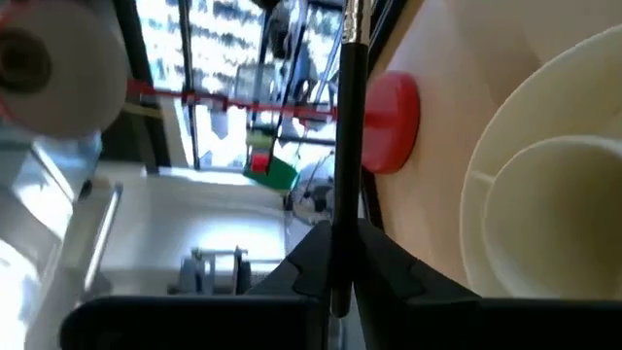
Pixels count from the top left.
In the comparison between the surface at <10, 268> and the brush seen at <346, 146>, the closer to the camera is the brush seen at <346, 146>.
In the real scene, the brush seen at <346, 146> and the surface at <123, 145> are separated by 496 centimetres, point to point.
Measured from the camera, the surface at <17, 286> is 282 centimetres away.
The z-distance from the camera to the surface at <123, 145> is 428 centimetres.
